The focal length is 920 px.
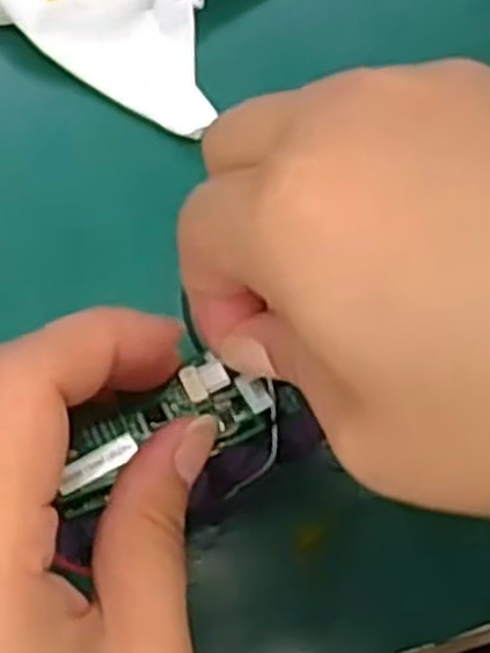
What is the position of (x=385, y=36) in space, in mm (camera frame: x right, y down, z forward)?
(51, -107, 351)

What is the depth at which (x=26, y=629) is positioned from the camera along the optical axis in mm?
149

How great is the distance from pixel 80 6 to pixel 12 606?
0.243 m

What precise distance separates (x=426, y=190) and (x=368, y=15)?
0.235 m

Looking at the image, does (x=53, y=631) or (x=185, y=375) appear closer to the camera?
(x=53, y=631)

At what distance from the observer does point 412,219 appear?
0.138 metres

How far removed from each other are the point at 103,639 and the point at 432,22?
0.870 feet

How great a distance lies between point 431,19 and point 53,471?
0.255 metres

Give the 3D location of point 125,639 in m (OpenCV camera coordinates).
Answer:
(-0.022, 0.059, 0.170)

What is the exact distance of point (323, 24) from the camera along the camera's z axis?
0.355 m

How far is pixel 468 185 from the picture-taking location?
13.9cm

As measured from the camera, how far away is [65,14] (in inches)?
12.93

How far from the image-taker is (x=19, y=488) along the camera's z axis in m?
0.152

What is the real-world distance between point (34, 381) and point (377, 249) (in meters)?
0.064

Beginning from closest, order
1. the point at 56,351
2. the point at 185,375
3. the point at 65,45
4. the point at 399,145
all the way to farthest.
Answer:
the point at 399,145 < the point at 56,351 < the point at 185,375 < the point at 65,45

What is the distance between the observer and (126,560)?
0.599ft

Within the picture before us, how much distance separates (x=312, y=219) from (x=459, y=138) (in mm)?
25

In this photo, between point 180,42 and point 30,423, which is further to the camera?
point 180,42

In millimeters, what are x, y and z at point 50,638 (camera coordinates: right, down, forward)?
(-33, 53, 153)

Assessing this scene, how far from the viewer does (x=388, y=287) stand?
0.138 metres

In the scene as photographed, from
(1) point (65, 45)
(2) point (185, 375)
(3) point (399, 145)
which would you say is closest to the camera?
(3) point (399, 145)

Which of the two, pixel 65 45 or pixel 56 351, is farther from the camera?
pixel 65 45

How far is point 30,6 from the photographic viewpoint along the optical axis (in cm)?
32.2
